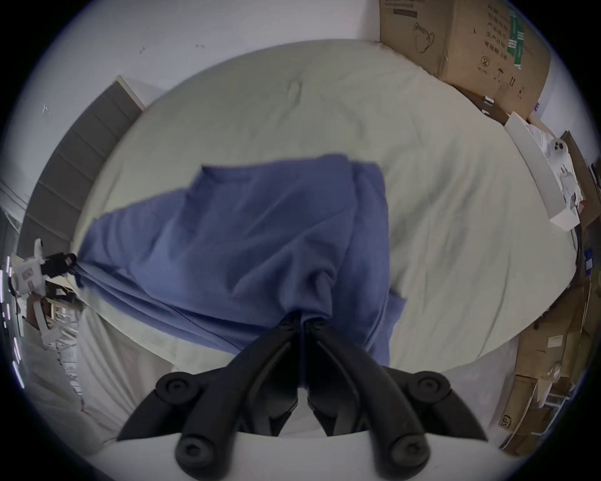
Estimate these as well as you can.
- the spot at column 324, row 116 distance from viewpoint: 8.5 inches
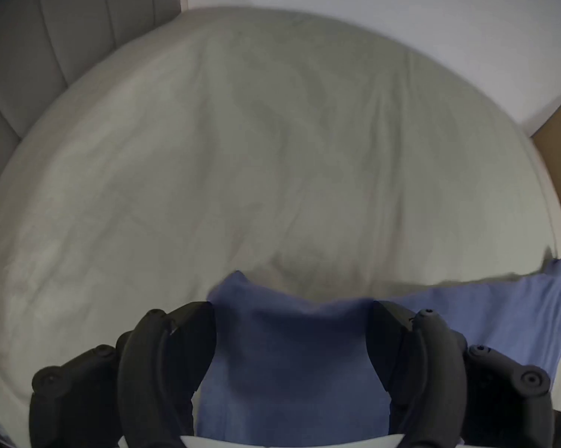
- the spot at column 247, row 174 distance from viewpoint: 5.9 inches
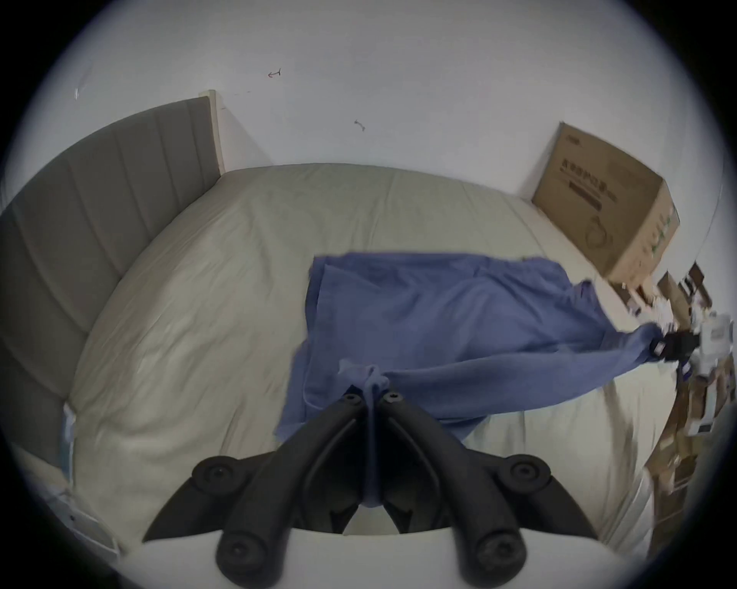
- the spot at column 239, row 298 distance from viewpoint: 11.3 inches
